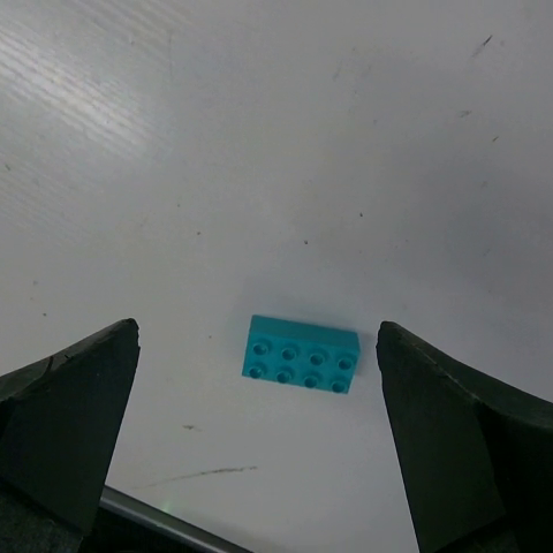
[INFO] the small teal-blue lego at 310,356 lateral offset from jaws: 1 in to the right.
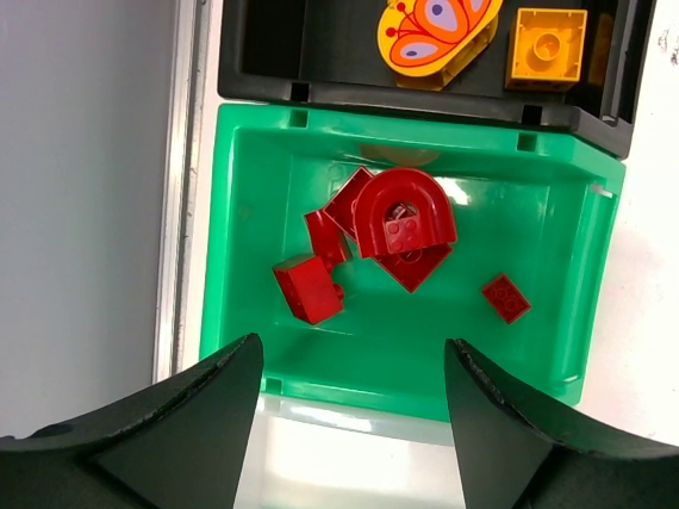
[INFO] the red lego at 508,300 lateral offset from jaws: 3 in to the right.
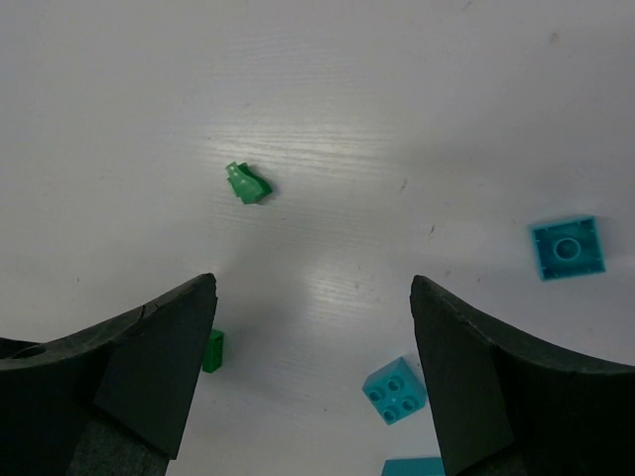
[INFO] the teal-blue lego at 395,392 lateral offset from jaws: 2 in to the right.
